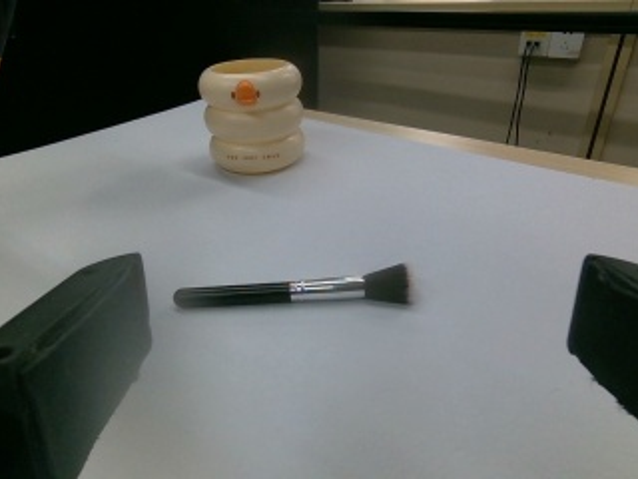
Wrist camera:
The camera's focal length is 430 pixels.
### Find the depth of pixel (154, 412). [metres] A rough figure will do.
about 0.21 metres

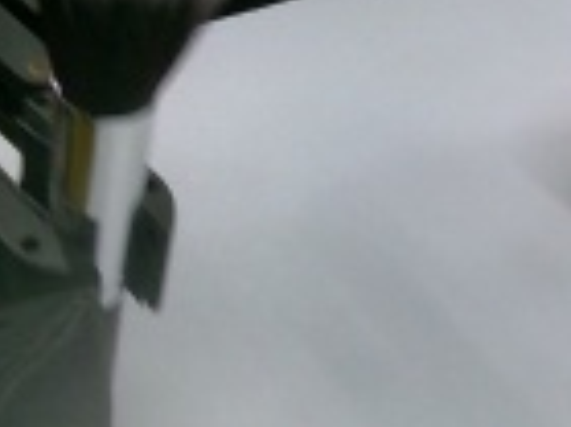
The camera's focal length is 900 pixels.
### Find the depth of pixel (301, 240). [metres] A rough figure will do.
about 0.36 metres

